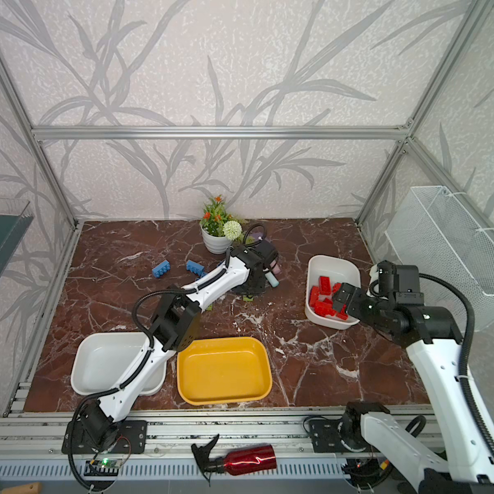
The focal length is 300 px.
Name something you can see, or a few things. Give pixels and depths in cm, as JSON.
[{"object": "red lego in tray", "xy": [324, 287], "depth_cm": 100.4}, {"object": "red lego cluster brick", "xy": [315, 290], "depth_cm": 103.5}, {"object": "aluminium base rail", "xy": [171, 436], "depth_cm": 76.4}, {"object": "potted flower plant", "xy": [217, 226], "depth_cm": 102.0}, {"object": "yellow tray", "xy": [220, 369], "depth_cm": 84.6}]
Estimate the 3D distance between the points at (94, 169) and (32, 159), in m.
0.196
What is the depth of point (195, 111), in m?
0.931
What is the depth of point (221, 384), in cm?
83.4
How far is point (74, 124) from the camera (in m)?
0.956
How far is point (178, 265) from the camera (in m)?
1.090
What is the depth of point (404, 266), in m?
0.551
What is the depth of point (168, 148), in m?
1.031
